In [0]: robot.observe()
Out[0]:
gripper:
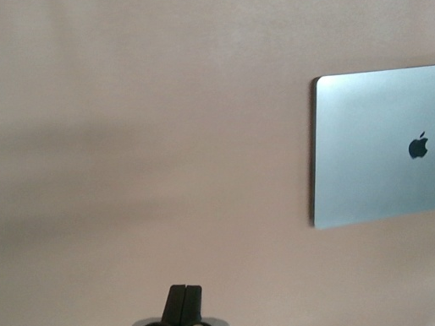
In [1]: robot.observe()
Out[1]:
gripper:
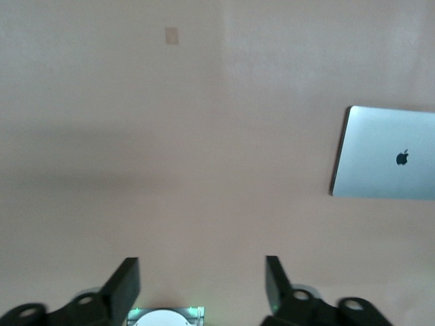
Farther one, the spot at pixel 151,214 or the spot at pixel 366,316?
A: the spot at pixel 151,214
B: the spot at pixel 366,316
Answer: A
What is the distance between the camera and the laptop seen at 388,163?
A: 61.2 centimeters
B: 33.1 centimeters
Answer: A
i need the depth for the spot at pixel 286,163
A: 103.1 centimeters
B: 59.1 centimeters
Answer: B
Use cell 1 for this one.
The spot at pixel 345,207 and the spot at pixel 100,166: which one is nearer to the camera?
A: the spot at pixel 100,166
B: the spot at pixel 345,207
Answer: A
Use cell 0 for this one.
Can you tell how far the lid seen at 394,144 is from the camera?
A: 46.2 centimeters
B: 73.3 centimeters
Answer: A
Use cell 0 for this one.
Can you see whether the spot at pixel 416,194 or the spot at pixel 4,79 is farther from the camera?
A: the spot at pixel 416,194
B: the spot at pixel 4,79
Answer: A
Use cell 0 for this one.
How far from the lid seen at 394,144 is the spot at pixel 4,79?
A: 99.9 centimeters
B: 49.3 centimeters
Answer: B
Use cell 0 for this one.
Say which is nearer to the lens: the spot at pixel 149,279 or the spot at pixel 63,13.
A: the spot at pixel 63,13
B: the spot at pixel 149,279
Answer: A
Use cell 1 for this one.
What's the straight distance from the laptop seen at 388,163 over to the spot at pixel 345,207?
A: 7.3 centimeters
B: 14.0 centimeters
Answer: B
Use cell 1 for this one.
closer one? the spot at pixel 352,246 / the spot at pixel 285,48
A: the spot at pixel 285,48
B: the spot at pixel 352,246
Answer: A
